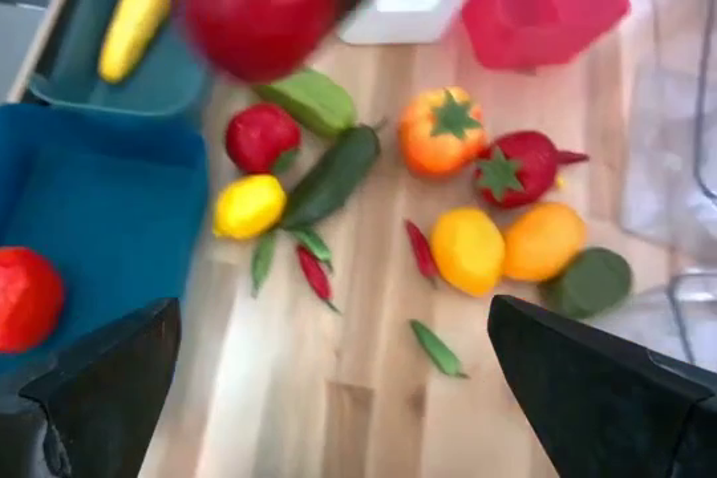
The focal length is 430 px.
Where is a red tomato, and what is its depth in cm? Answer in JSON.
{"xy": [4, 300], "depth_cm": 30.4}
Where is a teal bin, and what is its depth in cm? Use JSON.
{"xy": [163, 92], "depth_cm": 43.6}
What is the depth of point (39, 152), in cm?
40.9
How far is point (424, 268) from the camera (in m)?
0.38
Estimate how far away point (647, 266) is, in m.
0.40
